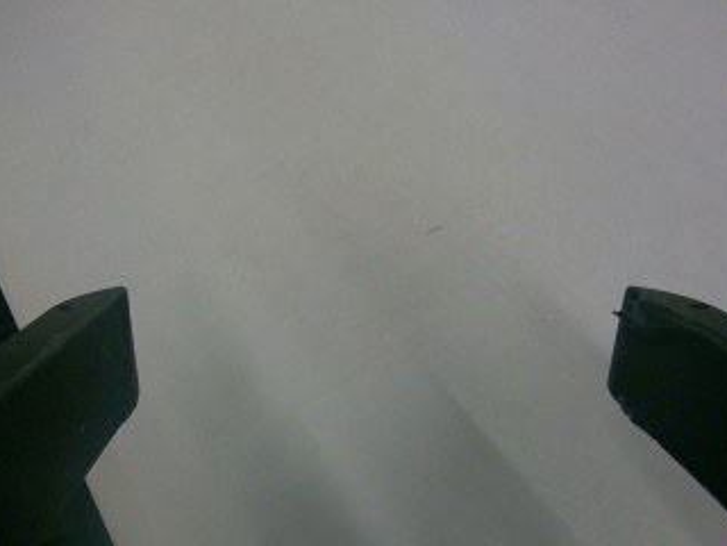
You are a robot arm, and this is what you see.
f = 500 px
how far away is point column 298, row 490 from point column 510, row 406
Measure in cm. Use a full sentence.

The distance from point column 510, row 406 to point column 298, row 490 is 5.8 centimeters.

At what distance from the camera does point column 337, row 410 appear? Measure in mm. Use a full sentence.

The distance from the camera to point column 337, row 410 is 129 millimeters.

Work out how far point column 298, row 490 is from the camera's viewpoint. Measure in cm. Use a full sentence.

Point column 298, row 490 sits 11.8 centimeters from the camera.

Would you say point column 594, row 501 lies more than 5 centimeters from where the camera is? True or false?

True

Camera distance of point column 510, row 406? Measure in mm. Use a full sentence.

Measured from the camera, point column 510, row 406 is 131 millimeters away.

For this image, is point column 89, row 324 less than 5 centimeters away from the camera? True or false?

False

